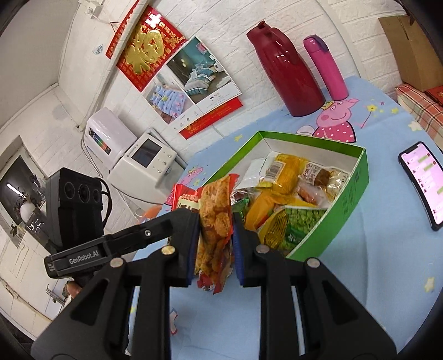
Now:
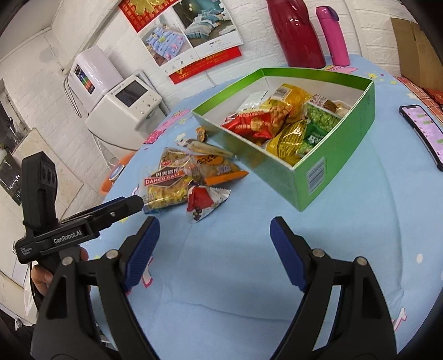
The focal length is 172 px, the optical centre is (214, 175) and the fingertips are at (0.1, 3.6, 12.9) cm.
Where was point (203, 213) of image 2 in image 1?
[211, 287]
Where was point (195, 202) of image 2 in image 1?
[203, 282]
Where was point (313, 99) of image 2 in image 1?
[306, 171]
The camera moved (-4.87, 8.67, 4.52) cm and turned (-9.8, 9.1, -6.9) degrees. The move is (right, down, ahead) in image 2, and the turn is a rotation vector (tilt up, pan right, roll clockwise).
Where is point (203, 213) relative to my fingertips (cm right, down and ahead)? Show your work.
Same point in image 1: (211, 287)
Lens distortion: too large to triangulate
Depth by eye: about 21.7 cm
Right of the camera = (x - centre x) * depth / focal length = (203 - 214) * 21.7 / 172 = -1.4 cm
Down from the camera = (y - centre y) * depth / focal length = (213 - 175) * 21.7 / 172 = 4.8 cm
From the fingertips = (right, down, depth) - fingertips = (-1.4, 4.8, 21.7) - (0.1, 3.6, 12.9) = (-1.5, 1.2, 8.8) cm
Between the fingers? no
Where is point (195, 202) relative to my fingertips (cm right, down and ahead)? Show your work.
Same point in image 1: (203, 282)
Lens distortion: too large to triangulate
Depth by eye: about 20.9 cm
Right of the camera = (x - centre x) * depth / focal length = (195 - 214) * 20.9 / 172 = -2.3 cm
Down from the camera = (y - centre y) * depth / focal length = (202 - 175) * 20.9 / 172 = 3.3 cm
From the fingertips = (right, down, depth) - fingertips = (-2.3, 3.3, 20.9) - (0.1, 3.6, 12.9) = (-2.4, -0.3, 8.0) cm
Between the fingers? no
